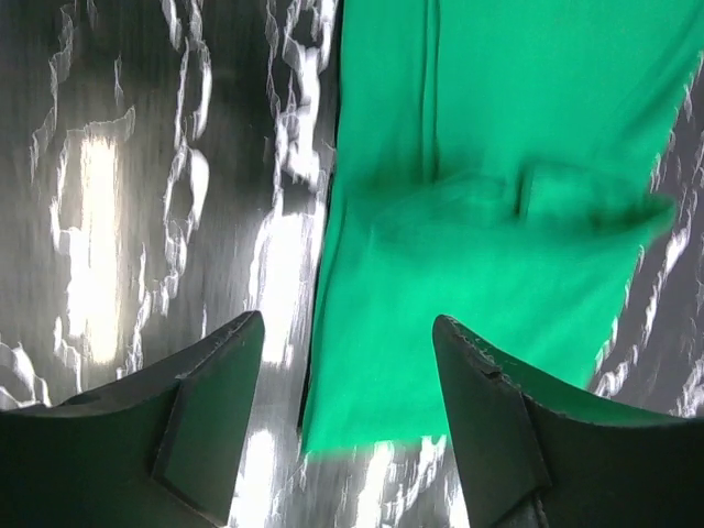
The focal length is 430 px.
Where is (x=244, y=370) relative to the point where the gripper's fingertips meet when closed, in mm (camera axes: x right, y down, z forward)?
(-30, 10, -25)

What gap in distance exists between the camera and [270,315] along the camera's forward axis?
263 mm

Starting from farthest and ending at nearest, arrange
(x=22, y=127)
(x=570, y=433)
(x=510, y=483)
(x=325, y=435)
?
(x=325, y=435)
(x=22, y=127)
(x=510, y=483)
(x=570, y=433)

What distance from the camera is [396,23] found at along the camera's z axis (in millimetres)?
219

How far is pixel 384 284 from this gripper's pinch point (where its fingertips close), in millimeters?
124

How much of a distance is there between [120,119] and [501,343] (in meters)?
0.277

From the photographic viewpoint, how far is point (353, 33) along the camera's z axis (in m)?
0.215

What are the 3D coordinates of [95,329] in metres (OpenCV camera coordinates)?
(-0.143, 0.034, 0.235)

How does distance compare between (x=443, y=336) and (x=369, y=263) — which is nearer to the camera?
(x=443, y=336)

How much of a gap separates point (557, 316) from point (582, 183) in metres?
0.101

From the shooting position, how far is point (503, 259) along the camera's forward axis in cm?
29.2

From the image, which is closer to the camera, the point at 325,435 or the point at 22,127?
the point at 22,127

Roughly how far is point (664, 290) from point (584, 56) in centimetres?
22.4

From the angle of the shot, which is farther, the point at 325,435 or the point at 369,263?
the point at 325,435

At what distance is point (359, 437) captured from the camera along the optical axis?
1.023ft

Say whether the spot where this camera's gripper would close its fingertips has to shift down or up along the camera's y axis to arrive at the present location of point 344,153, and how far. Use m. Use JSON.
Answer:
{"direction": "up", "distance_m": 0.082}

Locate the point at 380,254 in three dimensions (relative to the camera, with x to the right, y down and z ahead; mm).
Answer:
(16, -8, 262)

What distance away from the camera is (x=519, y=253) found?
0.293 meters

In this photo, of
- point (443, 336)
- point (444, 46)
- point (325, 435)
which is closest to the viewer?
point (443, 336)

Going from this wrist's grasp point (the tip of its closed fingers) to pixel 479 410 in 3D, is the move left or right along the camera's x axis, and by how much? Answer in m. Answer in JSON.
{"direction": "right", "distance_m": 0.031}

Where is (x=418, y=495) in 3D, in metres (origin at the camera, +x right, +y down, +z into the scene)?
(0.056, 0.196, 0.367)

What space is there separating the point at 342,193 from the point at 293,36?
0.083m

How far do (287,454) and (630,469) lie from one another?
29.1 cm

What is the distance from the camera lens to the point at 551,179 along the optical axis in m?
0.279

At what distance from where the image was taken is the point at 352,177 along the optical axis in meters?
0.241

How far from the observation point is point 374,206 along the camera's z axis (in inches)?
9.82

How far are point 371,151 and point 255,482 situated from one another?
0.245 metres
